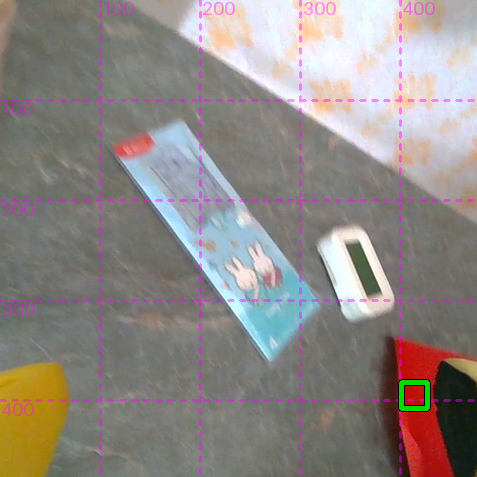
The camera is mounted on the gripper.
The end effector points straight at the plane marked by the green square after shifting 6.1in to the right and 8.8in down.
